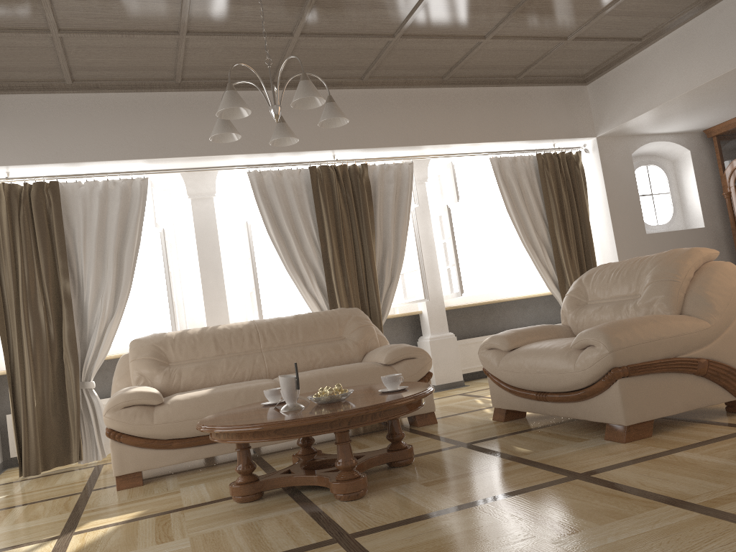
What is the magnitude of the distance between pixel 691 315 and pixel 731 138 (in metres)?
4.37

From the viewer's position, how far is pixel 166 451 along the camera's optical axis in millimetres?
3784

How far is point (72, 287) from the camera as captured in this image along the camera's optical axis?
5009 millimetres

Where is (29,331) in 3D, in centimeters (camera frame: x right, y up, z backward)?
(-253, -42, -476)

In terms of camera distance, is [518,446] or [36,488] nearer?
[518,446]

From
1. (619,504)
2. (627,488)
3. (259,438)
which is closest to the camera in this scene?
(619,504)

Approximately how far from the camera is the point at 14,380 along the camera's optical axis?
4748mm

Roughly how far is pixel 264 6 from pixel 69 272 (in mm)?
2543

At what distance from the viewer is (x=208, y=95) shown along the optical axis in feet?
17.4

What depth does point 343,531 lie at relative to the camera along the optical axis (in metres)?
2.31

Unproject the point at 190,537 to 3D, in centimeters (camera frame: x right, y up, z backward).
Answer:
(-70, -103, -252)

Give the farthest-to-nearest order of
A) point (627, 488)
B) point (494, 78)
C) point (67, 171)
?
point (494, 78)
point (67, 171)
point (627, 488)

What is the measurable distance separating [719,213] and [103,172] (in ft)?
20.6

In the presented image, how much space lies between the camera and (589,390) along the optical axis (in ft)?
10.4

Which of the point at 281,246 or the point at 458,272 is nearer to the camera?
the point at 281,246

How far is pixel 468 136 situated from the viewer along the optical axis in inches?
239

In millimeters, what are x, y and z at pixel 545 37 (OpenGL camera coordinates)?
(1497, 2005, -5363)

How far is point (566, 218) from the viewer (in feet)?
21.2

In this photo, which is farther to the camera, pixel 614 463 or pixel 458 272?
pixel 458 272

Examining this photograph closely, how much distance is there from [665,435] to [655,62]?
157 inches

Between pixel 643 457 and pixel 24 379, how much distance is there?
4232 millimetres

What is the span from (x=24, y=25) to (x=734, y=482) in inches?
177

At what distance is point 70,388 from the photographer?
15.9 ft
